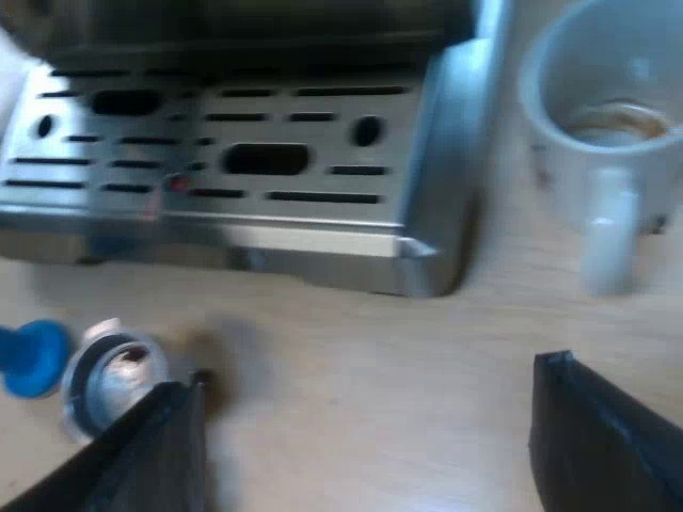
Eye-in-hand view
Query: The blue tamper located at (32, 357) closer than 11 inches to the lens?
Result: no
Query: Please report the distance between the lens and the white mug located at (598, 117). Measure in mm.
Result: 358 millimeters
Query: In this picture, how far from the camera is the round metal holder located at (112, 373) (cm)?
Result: 35.5 centimeters
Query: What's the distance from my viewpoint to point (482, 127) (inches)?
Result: 14.0 inches
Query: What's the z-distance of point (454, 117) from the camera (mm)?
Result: 337 millimeters
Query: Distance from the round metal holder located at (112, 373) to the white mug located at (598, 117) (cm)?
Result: 29.8 centimeters
